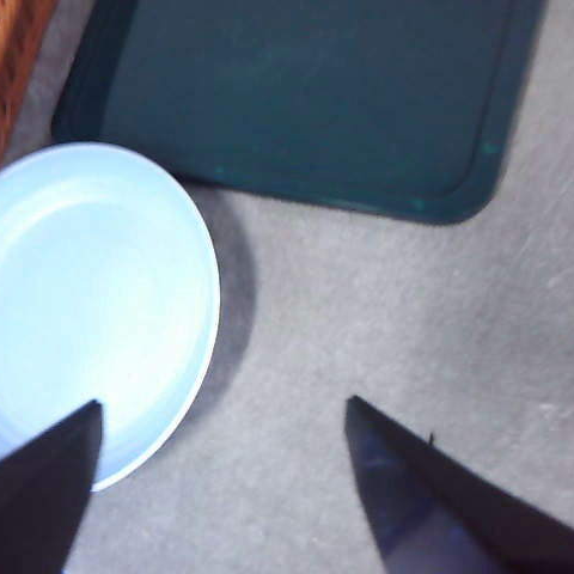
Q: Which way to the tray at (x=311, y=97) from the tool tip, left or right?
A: I'm going with right.
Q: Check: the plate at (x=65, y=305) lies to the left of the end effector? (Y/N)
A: Y
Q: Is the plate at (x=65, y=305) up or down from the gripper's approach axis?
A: It's down.
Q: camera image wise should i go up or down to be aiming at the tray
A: Shift up, then it points at the tray.
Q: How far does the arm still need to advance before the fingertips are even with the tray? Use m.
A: About 0.211 metres.
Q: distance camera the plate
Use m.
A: About 0.325 metres.
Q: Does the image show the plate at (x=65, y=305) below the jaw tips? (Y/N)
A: N.
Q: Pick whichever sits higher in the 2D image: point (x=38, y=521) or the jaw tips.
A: In the 2D image, the jaw tips appear higher than point (x=38, y=521).
